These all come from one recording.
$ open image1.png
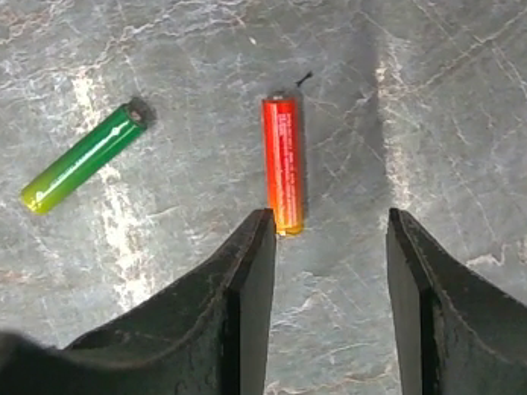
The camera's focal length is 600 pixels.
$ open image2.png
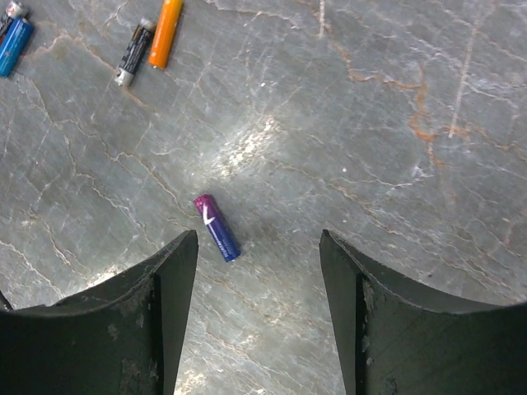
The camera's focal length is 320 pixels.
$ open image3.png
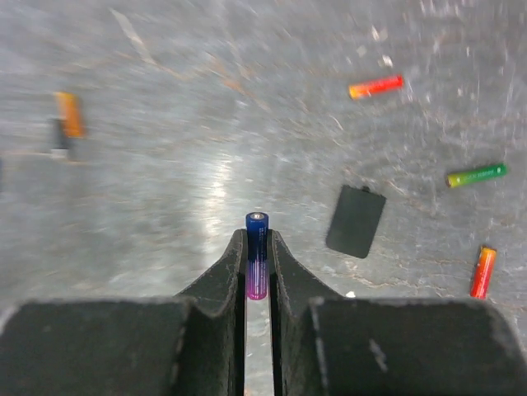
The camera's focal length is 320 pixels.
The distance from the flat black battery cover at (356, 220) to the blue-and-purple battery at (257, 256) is 15.1cm.
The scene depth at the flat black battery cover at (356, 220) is 27.6cm.
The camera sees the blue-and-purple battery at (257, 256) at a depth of 14.9cm.
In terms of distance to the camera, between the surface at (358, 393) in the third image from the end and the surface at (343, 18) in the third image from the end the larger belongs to the surface at (358, 393) in the third image from the end.
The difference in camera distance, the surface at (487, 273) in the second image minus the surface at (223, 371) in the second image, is -3.8cm.
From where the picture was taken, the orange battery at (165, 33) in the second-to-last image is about 19.2cm away.
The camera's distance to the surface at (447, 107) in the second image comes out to 16.8cm.
